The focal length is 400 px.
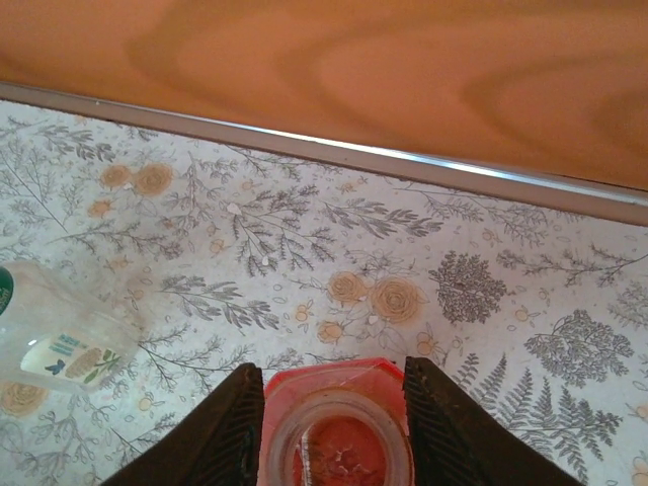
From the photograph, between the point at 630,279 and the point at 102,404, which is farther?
the point at 630,279

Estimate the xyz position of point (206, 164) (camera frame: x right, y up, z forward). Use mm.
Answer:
(-119, 82, 393)

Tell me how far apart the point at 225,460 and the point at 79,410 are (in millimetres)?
287

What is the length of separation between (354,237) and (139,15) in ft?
0.939

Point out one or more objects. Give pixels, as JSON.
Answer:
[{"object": "uncapped red bottle", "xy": [339, 450]}]

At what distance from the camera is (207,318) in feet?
1.036

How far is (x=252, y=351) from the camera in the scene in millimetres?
301

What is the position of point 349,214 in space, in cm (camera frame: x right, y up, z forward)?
(2.2, 2.9, 35.6)

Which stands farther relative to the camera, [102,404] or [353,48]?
[353,48]

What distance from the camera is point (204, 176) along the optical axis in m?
0.385

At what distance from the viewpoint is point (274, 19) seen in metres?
0.327

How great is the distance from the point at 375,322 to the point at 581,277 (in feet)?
0.565

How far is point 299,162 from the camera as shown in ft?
1.273

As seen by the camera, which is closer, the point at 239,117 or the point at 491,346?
the point at 491,346

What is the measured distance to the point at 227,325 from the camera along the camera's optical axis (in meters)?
0.312

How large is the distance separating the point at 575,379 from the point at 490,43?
0.834 feet

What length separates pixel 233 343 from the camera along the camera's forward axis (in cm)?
30.5

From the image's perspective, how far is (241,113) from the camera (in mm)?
429
